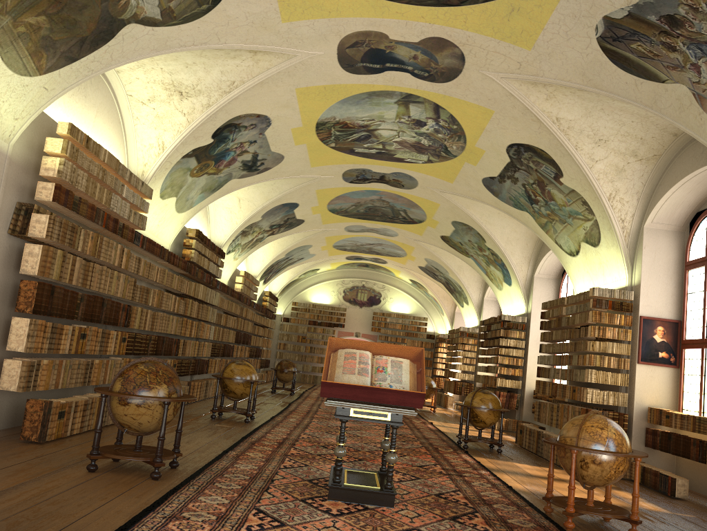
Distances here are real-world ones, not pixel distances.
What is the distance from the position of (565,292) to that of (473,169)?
6367 millimetres

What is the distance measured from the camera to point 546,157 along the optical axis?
1354 centimetres

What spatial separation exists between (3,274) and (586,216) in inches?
465

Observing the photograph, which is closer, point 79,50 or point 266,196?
point 79,50

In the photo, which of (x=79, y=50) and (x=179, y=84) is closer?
(x=79, y=50)

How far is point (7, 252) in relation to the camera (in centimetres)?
919

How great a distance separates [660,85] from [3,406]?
37.0ft

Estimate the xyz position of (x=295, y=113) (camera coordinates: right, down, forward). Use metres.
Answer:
(-1.33, -3.79, 14.16)

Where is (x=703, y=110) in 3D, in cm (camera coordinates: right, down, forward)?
(515, -245, 900)

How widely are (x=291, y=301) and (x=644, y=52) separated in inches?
1225

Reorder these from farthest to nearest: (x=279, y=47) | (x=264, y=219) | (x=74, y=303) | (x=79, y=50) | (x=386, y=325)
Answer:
(x=386, y=325) > (x=264, y=219) > (x=279, y=47) > (x=74, y=303) > (x=79, y=50)

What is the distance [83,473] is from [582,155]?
10719 mm

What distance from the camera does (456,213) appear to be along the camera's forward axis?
20.8 meters

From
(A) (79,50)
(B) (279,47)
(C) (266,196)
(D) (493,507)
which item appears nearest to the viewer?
(D) (493,507)

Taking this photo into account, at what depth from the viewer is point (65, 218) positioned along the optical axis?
35.7 ft

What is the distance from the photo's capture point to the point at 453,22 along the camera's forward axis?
1023 centimetres

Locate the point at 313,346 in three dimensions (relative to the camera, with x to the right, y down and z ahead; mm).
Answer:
(-2482, 4264, 38277)

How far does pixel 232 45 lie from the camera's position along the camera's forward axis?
10671 millimetres

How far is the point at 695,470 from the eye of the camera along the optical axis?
11752 millimetres

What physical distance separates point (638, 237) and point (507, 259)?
7.69 meters

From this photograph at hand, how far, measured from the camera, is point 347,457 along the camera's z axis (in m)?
10.7

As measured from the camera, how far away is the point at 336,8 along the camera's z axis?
10133 millimetres
